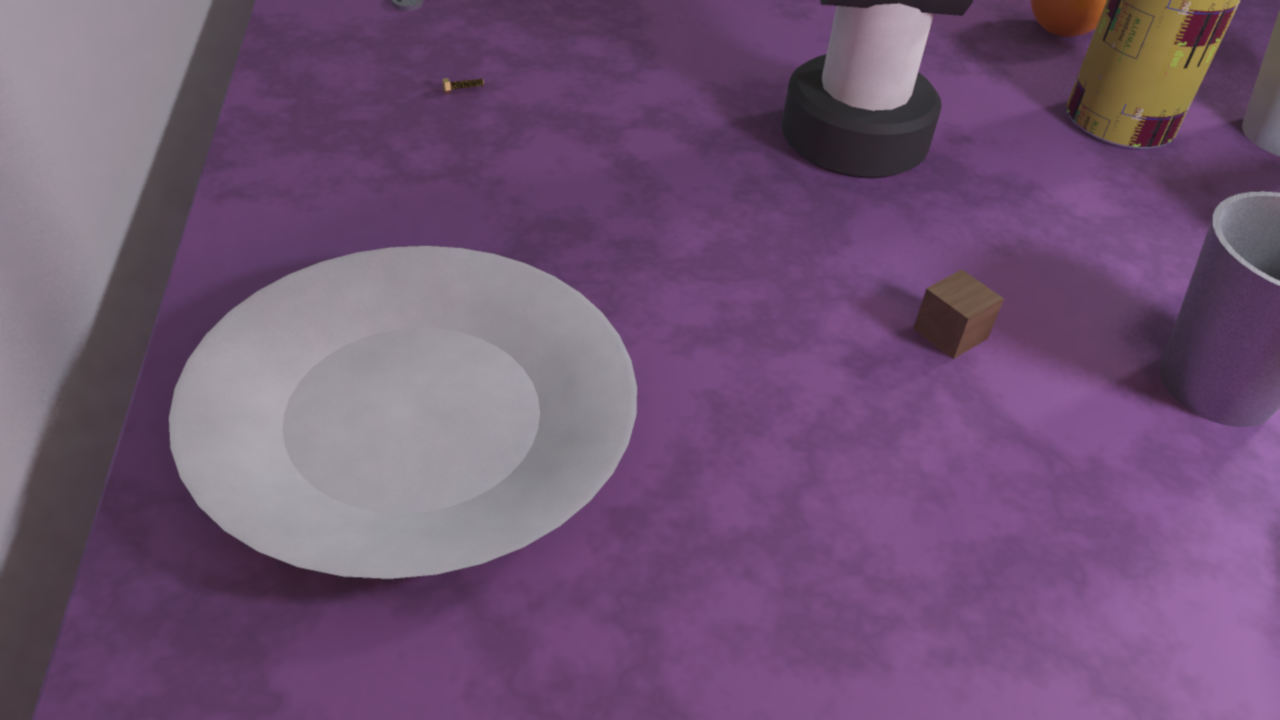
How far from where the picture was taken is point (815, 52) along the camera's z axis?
711 mm

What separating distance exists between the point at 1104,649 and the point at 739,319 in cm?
21.1

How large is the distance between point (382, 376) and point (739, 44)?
0.368m

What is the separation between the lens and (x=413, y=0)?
716mm

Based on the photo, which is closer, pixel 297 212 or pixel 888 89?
pixel 297 212

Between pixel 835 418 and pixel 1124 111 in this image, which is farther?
pixel 1124 111

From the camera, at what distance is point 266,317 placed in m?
0.473

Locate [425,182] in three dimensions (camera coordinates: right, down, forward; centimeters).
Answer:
(-11.4, -9.4, 57.8)

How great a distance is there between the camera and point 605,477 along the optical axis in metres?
0.417

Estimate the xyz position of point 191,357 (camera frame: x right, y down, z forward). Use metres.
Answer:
(-0.184, -0.001, 0.447)

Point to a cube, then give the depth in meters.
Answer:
[957, 313], 0.494 meters

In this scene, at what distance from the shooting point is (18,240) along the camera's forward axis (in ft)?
1.428

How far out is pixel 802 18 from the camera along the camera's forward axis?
0.744 meters

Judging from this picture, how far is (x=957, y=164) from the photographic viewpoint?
0.626 meters

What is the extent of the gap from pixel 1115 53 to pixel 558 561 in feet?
1.457

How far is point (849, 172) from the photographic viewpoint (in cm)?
60.4

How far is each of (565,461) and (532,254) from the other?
0.146 meters

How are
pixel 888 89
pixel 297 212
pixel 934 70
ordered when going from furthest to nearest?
pixel 934 70 > pixel 888 89 > pixel 297 212
